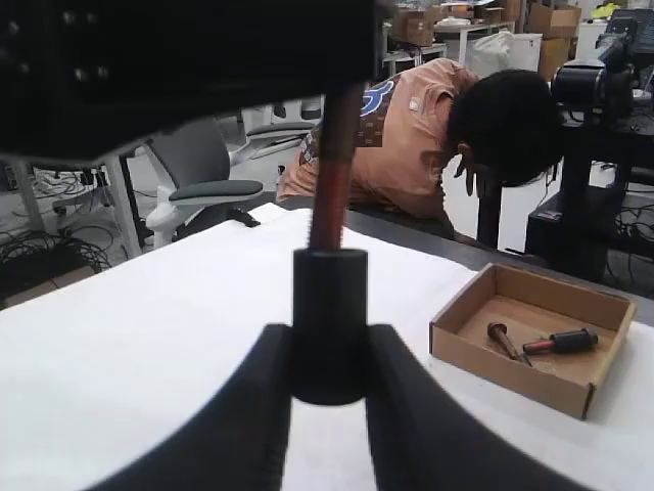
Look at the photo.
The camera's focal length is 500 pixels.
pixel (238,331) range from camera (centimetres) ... 57.8
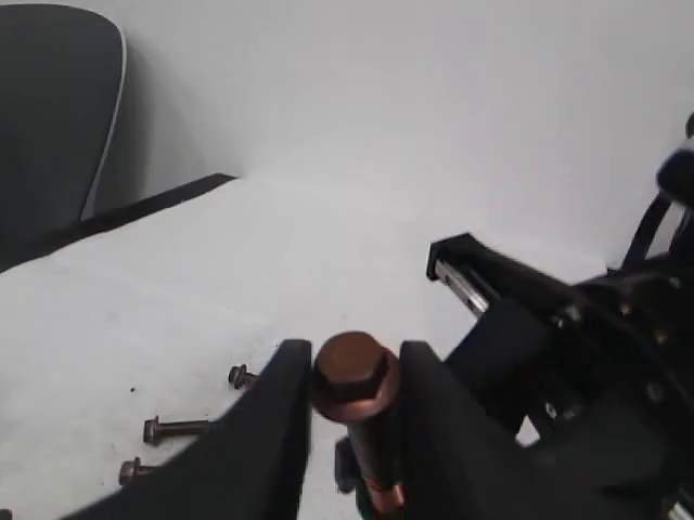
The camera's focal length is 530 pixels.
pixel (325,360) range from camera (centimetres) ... 10.7
